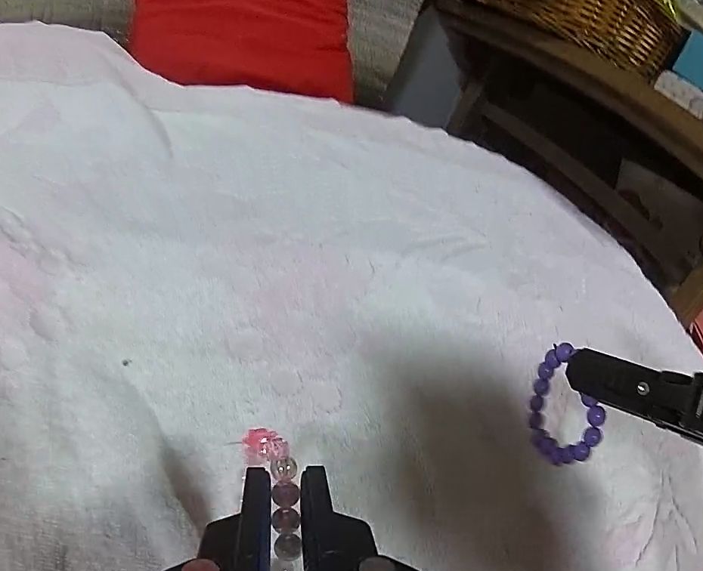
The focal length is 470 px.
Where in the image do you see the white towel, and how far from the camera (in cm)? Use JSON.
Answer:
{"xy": [128, 266], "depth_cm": 23.1}

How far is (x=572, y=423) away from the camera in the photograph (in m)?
0.259

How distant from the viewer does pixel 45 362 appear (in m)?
0.169

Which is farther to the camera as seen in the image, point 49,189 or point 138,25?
point 138,25

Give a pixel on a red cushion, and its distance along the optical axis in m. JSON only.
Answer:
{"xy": [245, 6], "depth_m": 0.680}

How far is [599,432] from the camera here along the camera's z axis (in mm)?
178

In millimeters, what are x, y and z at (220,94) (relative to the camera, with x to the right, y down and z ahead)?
(-152, -242, 526)

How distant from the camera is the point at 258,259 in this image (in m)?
0.267

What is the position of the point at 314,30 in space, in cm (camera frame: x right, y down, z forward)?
(-4.8, -46.3, 74.5)

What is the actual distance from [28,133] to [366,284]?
333 millimetres

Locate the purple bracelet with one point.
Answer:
(564, 406)

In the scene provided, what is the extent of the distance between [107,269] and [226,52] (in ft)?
1.885

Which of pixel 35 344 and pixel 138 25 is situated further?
pixel 138 25

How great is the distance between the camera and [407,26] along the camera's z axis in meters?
0.953

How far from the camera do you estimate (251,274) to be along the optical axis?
0.256 m

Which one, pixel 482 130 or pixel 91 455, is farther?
pixel 482 130

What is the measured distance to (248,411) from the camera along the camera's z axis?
0.191 m

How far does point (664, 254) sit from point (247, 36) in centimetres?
82.9

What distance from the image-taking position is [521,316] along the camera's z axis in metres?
0.324

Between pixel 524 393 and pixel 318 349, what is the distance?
12.9cm
